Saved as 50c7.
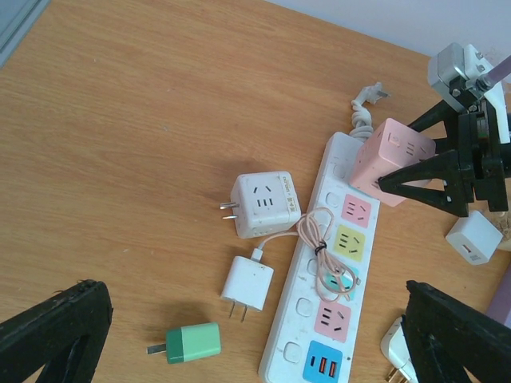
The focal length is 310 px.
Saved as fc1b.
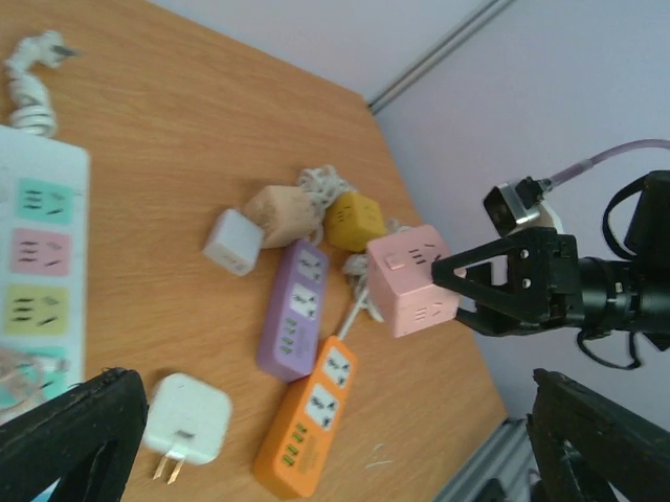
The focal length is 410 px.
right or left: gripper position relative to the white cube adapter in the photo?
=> right
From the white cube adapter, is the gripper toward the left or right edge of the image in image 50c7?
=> left
